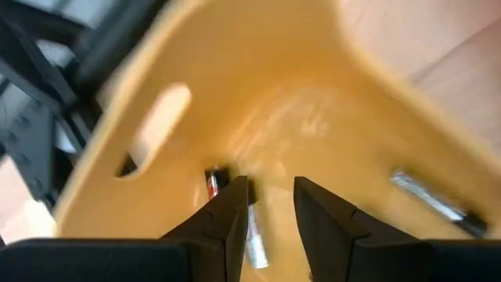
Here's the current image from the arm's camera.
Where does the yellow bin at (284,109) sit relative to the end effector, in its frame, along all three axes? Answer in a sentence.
For the tool tip to get to the yellow bin at (284,109), move it 0.7 cm right, 2.6 cm up and 3.7 cm forward.
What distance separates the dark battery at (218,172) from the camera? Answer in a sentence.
The dark battery at (218,172) lies at roughly 14.6 cm from the camera.
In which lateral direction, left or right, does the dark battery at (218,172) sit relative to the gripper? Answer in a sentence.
To center on the dark battery at (218,172), the arm must translate left.
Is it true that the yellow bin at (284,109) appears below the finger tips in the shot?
No.
